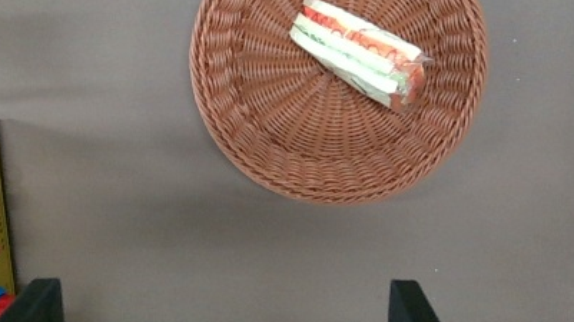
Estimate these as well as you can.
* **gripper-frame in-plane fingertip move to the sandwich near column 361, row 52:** 10 centimeters right / 5 centimeters up
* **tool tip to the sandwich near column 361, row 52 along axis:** 38 centimeters
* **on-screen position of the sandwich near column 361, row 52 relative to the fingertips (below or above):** above
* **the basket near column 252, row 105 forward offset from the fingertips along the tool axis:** 44 centimeters
